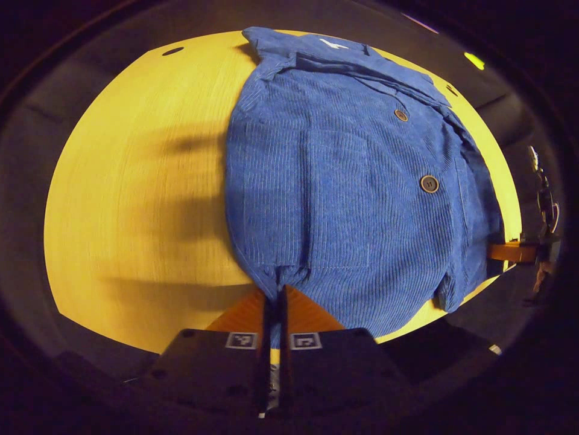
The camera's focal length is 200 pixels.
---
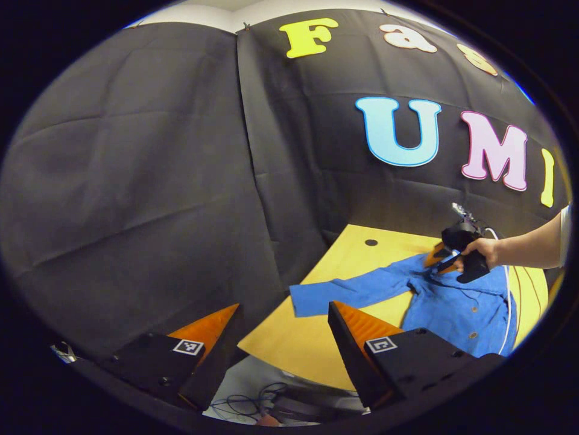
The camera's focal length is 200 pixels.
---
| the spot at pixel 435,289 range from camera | 41.5 centimeters |
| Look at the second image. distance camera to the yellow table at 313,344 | 33.6 centimeters |
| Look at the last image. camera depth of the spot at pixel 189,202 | 58.2 centimeters |
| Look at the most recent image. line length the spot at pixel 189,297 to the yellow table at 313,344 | 49.5 centimeters |
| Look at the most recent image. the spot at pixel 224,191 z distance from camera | 67.6 centimeters |
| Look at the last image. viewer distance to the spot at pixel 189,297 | 58.8 centimeters |
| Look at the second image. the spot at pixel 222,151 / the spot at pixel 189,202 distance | 24.4 centimeters |
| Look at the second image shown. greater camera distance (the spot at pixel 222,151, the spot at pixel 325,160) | The spot at pixel 325,160 |
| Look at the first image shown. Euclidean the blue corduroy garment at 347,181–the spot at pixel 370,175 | 2.7 centimeters |
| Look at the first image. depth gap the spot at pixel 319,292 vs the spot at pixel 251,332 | 6.9 centimeters |
